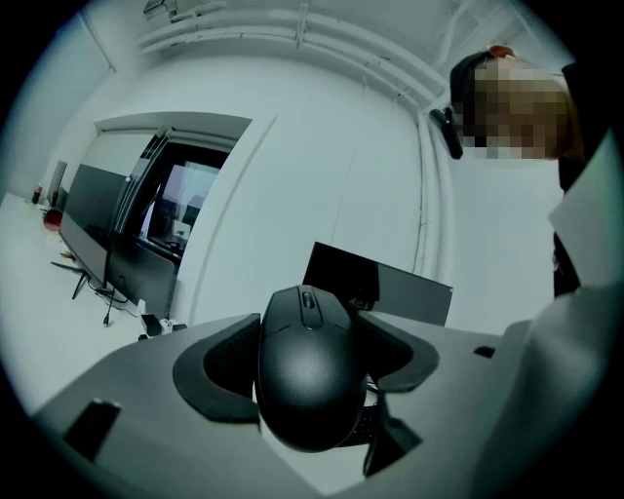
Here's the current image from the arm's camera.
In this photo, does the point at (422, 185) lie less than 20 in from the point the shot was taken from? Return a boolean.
False

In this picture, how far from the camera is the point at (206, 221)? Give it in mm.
The camera sees the point at (206, 221) at a depth of 502 mm.

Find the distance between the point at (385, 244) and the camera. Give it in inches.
In camera coordinates, the point at (385, 244) has a depth of 27.3 in.

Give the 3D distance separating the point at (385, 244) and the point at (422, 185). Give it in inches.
The actual distance between the point at (385, 244) and the point at (422, 185) is close to 20.9 in.

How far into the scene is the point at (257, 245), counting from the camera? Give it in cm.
Measured from the camera, the point at (257, 245) is 56.1 cm away.

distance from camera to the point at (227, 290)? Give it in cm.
In this image, the depth of the point at (227, 290) is roughly 51.8 cm.

